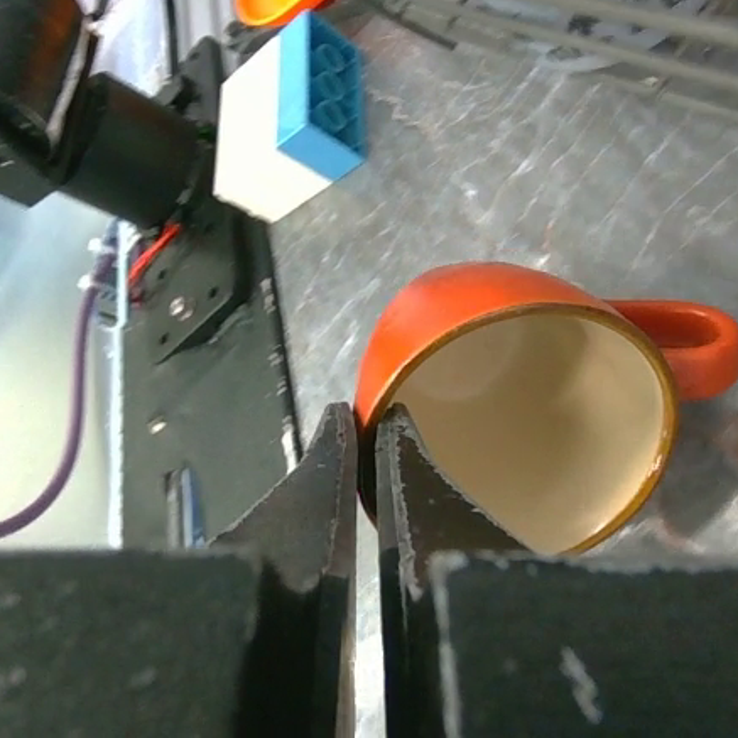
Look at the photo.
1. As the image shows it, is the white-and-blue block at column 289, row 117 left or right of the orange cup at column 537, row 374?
Left
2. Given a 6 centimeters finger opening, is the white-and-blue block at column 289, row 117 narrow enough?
No
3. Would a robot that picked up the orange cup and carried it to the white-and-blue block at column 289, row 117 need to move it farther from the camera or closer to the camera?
Farther
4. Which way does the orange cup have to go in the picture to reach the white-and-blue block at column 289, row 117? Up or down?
Up
